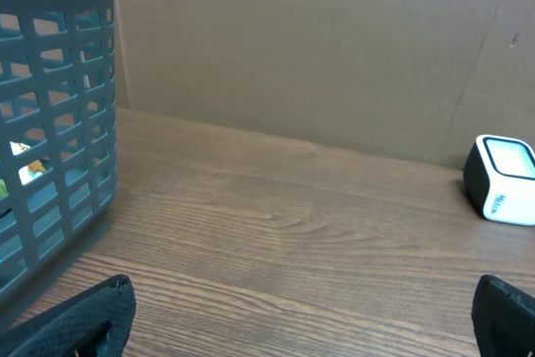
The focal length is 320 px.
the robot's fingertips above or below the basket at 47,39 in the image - below
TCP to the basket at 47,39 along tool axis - 15.6 centimeters
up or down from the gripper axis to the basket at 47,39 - up
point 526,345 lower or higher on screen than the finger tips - lower
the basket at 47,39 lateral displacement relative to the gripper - 16.4 centimeters left
